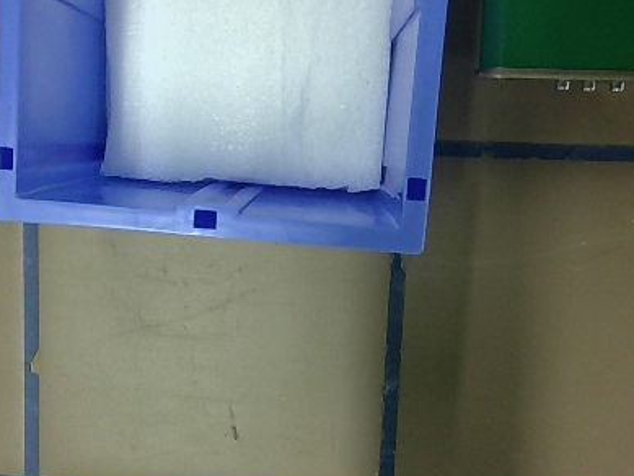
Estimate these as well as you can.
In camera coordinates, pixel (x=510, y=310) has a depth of 49.2 cm.
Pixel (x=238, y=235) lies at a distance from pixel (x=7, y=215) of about 10.8 cm.
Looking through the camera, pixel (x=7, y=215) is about 34.3 cm away.
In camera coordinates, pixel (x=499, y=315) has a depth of 49.2 cm.
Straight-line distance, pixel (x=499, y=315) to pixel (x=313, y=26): 21.6 cm.
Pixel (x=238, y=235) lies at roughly 34.3 cm from the camera.
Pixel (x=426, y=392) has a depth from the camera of 49.9 cm.
